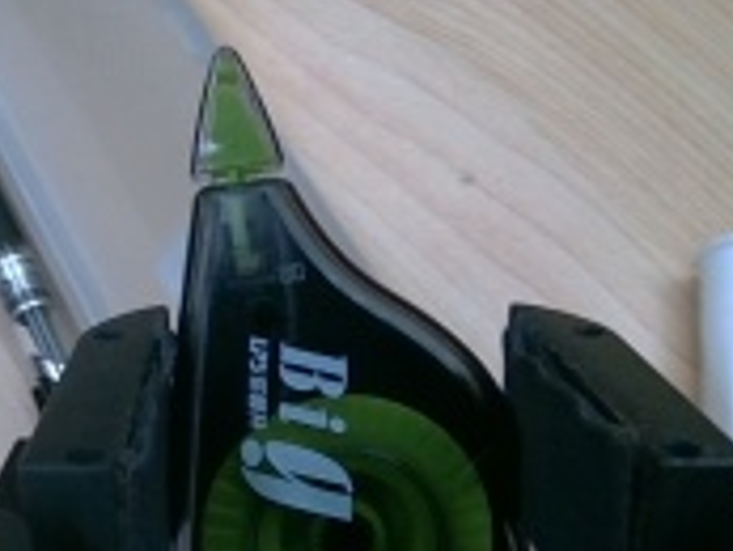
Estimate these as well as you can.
Query: Out of the surface at column 451, row 362 and the surface at column 476, row 307, which is closer in?
Result: surface at column 451, row 362
Query: What distance separates the surface at column 400, row 332 from the camera? [metres] Digits only.
Result: 0.093
Query: So is the surface at column 459, row 455 further from the camera than 0.05m, would you say? Reply YES or NO.
Result: YES
Query: What's the camera depth reading for the surface at column 608, row 425? [metres] Digits only.
Result: 0.079
Query: What's the distance to the surface at column 595, row 256 from the camera position? [metres] Digits only.
Result: 0.247
